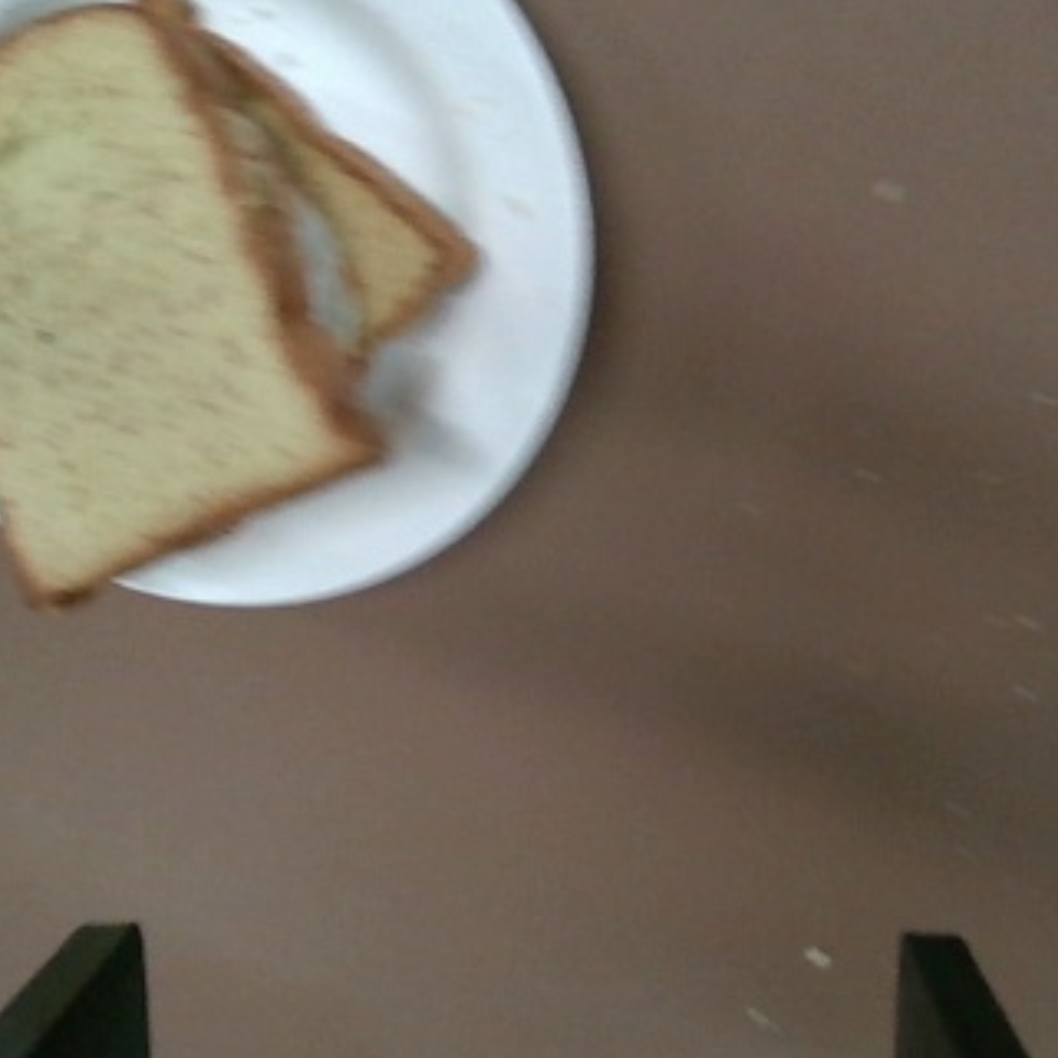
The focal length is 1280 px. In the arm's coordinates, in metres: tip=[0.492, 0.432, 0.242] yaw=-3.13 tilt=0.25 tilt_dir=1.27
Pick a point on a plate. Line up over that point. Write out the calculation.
Plate: at (446, 67)
Spot straight below the gripper: (638, 409)
Gap right in the picture ≈ -0.050 m
Gap up in the picture ≈ 0.103 m
Picture right, in the arm's axes = (cos(yaw), sin(yaw)) = (cos(-3.13), sin(-3.13)) = (-1.000, -0.012)
Picture up, in the arm's axes = (-sin(yaw), cos(yaw)) = (0.012, -1.000)
Move = gap right · picture right + gap up · picture up = -0.050 · (-1.000, -0.012) + 0.103 · (0.012, -1.000) = (0.051, -0.102) m
Goal = tip + move = (0.492, 0.432) + (0.051, -0.102) = (0.543, 0.330) m
Length of the move = √(0.051² + (-0.102)²) = 0.114 m
Already lined up (within 0.02 m)? 0.114 ≥ 0.02, so no
